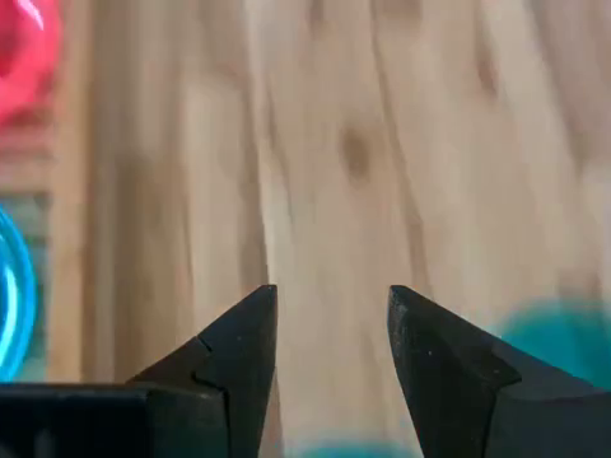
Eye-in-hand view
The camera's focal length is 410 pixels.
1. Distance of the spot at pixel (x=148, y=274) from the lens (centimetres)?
Depth: 24 centimetres.
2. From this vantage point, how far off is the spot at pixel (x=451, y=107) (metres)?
It's 0.30 metres away.
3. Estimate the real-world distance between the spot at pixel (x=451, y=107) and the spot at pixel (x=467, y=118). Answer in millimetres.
Around 14 millimetres, point to point.
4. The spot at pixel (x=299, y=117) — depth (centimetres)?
It's about 28 centimetres away.
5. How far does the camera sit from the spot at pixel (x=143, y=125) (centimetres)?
Somewhere near 26 centimetres.
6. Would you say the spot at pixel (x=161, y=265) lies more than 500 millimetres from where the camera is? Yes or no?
No
